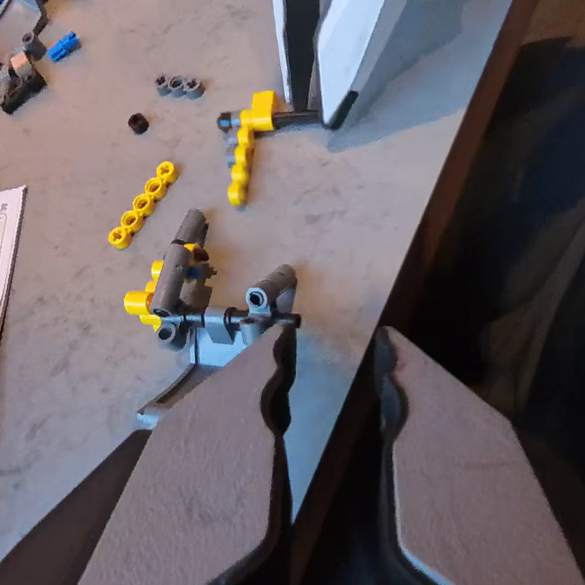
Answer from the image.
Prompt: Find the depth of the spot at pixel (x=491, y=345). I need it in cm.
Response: 28.8 centimeters

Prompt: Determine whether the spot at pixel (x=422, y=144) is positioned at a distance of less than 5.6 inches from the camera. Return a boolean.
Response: false

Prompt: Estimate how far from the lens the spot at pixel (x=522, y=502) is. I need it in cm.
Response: 7.2 centimeters

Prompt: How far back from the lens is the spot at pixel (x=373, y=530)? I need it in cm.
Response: 20.6 centimeters

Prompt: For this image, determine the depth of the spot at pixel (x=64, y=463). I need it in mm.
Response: 178 millimeters

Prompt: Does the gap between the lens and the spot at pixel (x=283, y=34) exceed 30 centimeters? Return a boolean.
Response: false

